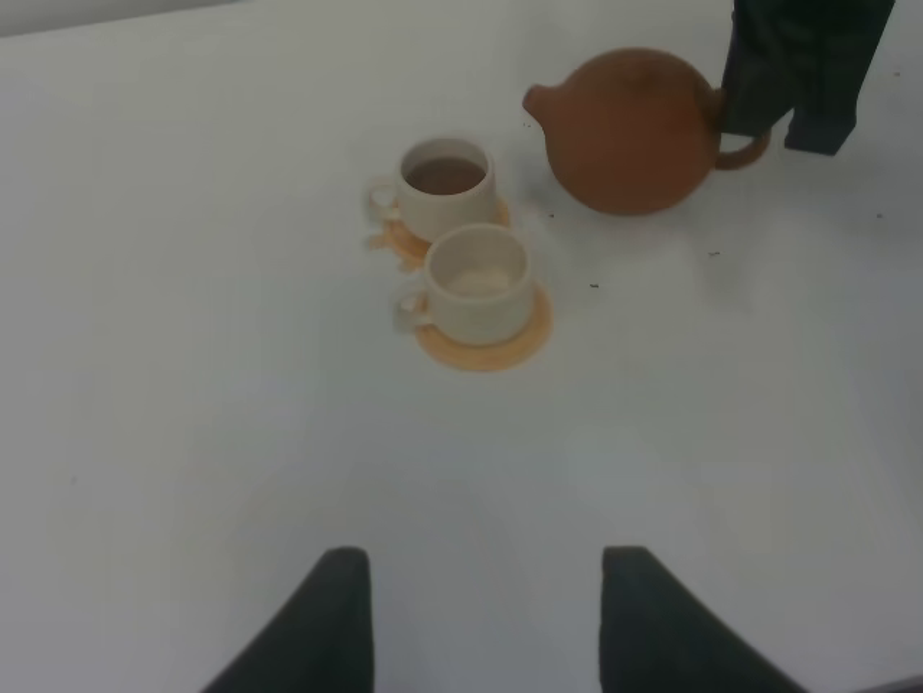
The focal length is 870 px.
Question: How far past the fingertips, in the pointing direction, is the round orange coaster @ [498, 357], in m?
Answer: Around 0.233 meters to go.

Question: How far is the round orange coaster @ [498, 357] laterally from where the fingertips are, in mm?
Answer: Roughly 10 millimeters to the right.

